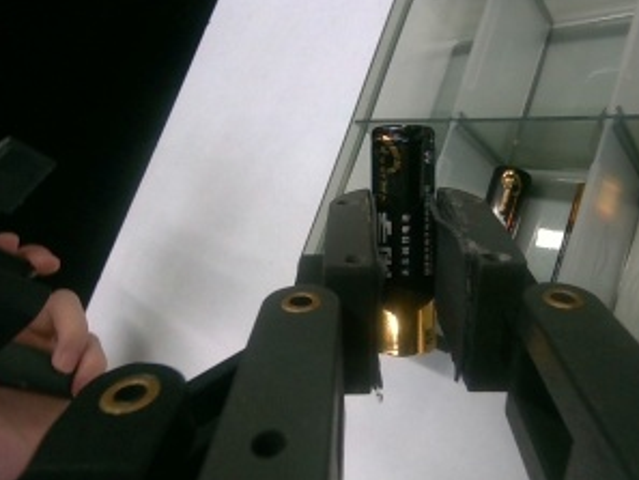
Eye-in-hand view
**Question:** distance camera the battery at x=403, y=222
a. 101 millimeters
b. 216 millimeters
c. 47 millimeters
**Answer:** a.

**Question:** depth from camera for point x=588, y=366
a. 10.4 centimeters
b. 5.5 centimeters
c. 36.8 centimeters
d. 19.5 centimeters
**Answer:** b.

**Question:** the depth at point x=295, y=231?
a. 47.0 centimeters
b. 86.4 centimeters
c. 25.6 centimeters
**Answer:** c.

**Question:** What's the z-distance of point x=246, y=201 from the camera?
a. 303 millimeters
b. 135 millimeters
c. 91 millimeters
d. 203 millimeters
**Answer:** a.

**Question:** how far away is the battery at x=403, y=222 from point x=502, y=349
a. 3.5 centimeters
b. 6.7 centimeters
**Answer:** a.

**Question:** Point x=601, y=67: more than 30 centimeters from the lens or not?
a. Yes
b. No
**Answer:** b.

